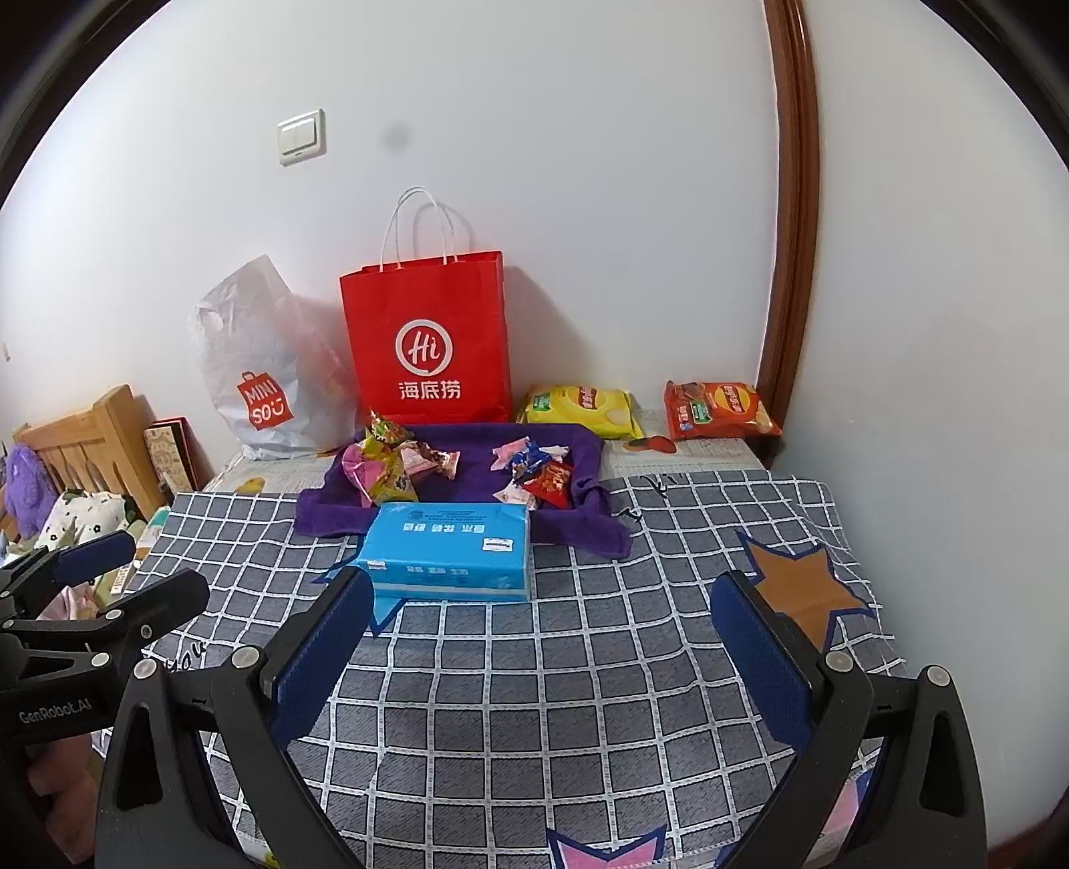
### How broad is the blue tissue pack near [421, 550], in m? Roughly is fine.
0.09 metres

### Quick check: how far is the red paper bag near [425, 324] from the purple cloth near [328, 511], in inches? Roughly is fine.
11 inches

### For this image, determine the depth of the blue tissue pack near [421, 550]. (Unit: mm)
348 millimetres

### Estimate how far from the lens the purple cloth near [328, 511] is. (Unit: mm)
421 millimetres

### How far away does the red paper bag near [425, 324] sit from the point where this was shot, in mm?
524 millimetres

